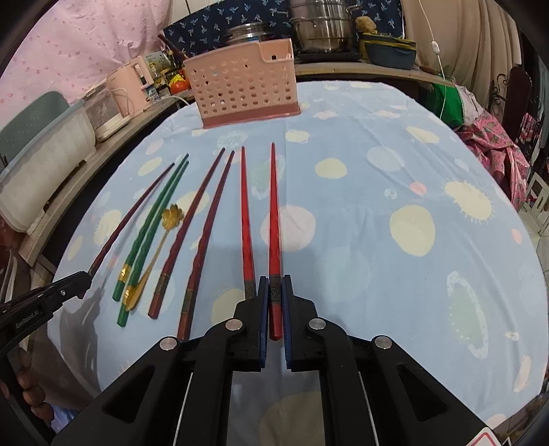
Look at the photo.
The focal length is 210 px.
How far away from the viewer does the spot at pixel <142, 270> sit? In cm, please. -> 17.4 centimetres.
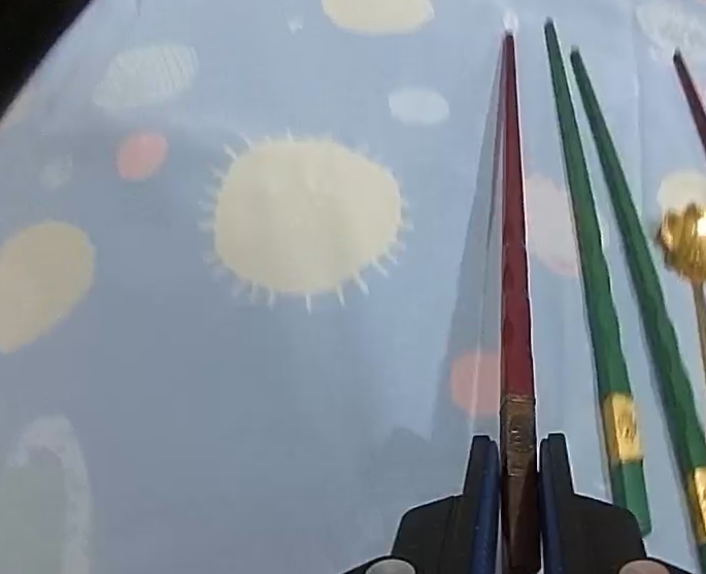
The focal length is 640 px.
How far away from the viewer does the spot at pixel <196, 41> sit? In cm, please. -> 26.3 centimetres.
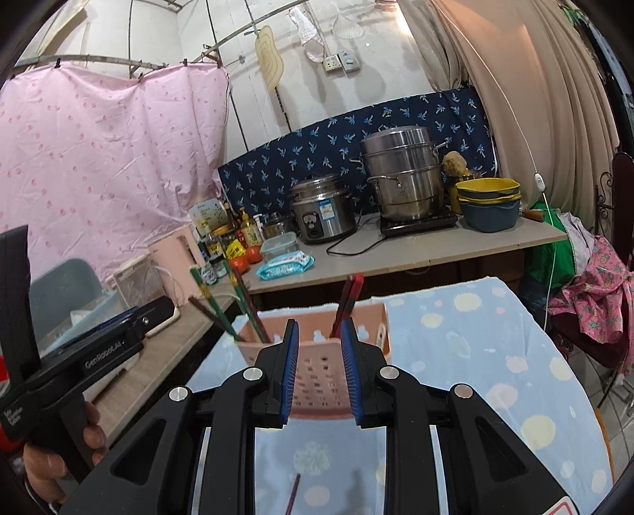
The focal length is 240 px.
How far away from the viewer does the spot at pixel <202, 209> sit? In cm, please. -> 117.2 centimetres.
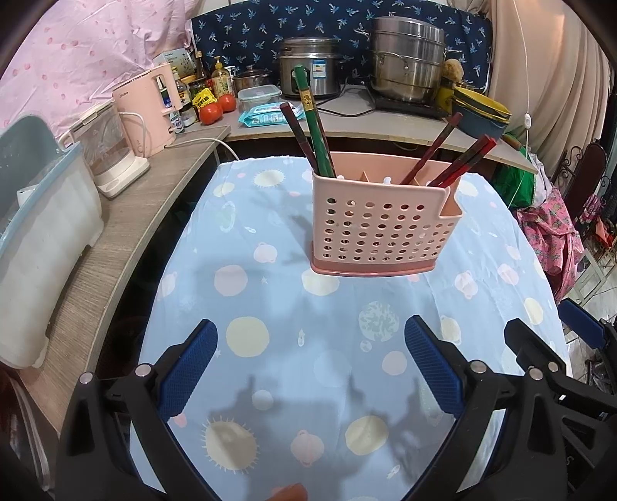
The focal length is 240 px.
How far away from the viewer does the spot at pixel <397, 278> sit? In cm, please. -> 30.9 centimetres.
